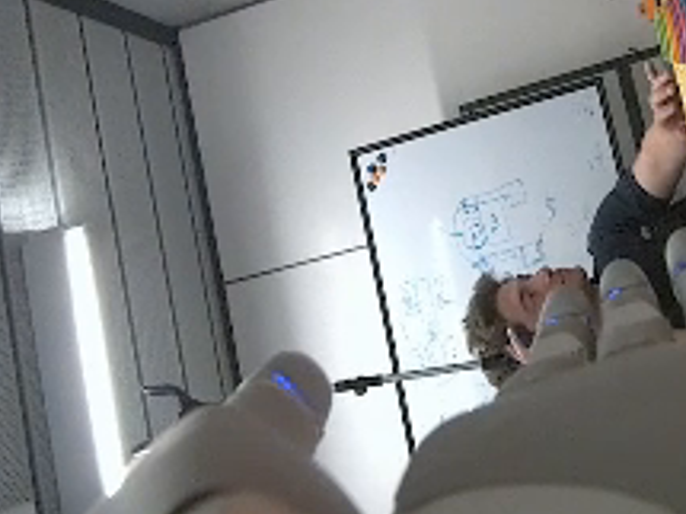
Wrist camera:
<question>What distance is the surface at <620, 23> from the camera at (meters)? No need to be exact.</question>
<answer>Roughly 2.1 m.</answer>
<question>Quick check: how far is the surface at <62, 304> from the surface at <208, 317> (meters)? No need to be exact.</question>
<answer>~0.7 m</answer>
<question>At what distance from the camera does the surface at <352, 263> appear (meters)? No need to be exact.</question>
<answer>Somewhere near 2.5 m.</answer>
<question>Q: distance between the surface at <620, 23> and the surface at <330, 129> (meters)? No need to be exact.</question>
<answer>About 1.1 m.</answer>
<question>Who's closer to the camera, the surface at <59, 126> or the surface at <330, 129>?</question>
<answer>Pretty sure it's the surface at <59, 126>.</answer>
